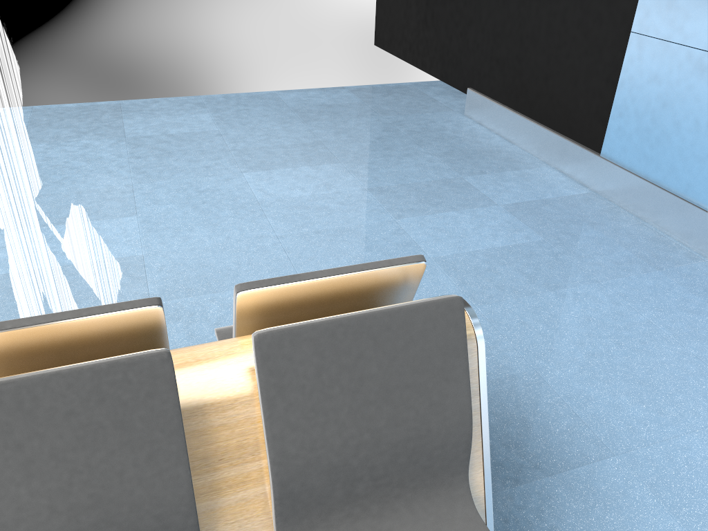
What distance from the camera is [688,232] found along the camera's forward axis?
356 centimetres

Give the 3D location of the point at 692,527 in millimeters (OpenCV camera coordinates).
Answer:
(1068, 828, 1936)

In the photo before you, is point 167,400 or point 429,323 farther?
point 429,323

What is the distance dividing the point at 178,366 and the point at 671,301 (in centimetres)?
262

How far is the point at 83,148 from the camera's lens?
4639mm

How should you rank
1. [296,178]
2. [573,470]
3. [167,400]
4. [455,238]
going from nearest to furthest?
[167,400] < [573,470] < [455,238] < [296,178]

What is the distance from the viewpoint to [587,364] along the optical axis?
2.62 meters

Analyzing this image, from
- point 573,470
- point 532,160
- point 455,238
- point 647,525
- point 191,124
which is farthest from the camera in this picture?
point 191,124

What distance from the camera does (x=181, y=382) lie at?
51.4 inches

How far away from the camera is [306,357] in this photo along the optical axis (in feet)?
4.27

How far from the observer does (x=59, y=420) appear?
1.15 meters

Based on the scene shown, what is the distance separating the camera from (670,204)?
3.65 m

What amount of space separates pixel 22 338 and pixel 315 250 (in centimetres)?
217

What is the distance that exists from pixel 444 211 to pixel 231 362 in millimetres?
2727

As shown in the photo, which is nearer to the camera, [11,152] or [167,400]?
[167,400]

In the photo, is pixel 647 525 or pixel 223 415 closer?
pixel 223 415

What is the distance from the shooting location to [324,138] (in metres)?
5.00

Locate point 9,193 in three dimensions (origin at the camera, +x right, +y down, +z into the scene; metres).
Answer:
(-1.12, -0.23, 1.99)

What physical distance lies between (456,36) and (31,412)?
6.06 meters

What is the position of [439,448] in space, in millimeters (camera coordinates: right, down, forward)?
(202, 433, 1451)

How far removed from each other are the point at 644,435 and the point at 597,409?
18 cm

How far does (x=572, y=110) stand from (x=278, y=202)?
2550mm

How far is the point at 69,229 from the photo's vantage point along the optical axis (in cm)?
235
